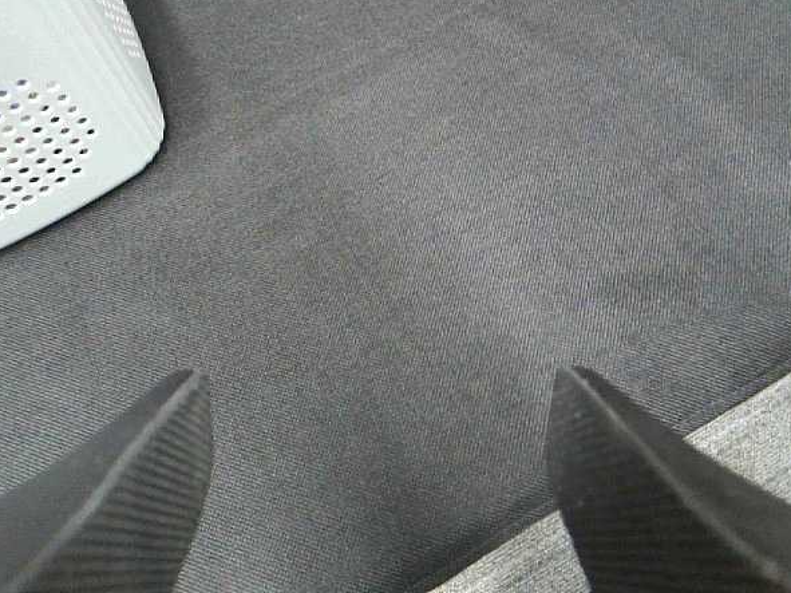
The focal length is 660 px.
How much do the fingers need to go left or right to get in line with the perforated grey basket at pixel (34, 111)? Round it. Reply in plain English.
Best guess: 0.17 m to the left.
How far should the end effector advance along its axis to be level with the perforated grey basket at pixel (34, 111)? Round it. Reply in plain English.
The perforated grey basket at pixel (34, 111) is 0.25 m ahead.
